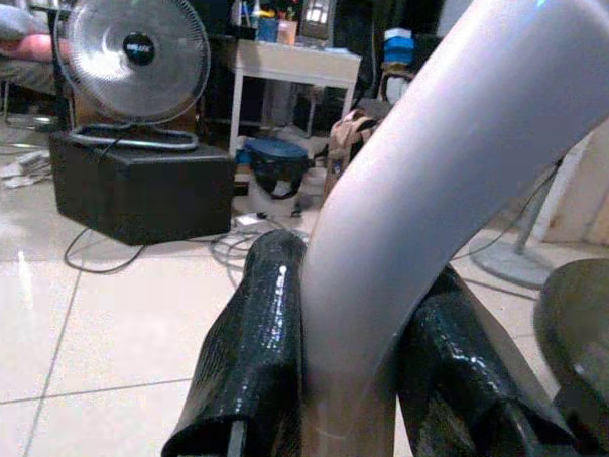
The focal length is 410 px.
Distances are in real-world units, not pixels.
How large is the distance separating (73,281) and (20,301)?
0.121 metres

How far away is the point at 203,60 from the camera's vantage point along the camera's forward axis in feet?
4.155

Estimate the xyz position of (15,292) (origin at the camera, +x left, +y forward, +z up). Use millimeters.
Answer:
(711, 1011, -156)

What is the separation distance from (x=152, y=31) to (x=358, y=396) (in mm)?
1340

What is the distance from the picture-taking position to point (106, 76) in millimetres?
1168

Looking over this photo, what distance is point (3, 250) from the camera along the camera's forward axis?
1.156m

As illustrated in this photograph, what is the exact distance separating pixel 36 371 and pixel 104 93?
2.522 ft

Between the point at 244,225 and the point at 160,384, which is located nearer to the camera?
the point at 160,384

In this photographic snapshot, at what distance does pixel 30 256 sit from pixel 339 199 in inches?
52.27

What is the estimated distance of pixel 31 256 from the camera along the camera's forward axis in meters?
1.147

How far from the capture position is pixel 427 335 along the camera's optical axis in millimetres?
61

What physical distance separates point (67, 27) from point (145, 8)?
0.710 feet

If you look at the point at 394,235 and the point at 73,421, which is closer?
the point at 394,235

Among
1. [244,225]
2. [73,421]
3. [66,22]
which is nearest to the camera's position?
[73,421]

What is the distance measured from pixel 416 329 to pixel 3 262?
4.368ft

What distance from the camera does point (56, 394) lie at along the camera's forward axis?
78.9 centimetres

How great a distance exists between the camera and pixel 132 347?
914mm

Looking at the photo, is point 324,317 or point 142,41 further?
point 142,41

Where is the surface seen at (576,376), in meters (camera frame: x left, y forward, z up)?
(-0.340, 0.510, -0.185)

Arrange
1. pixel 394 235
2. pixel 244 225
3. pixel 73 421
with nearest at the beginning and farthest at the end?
pixel 394 235
pixel 73 421
pixel 244 225

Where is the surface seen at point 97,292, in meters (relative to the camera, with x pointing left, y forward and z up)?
(0.534, 1.058, -0.163)

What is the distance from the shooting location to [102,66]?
1159mm

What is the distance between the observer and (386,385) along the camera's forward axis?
7.2 cm
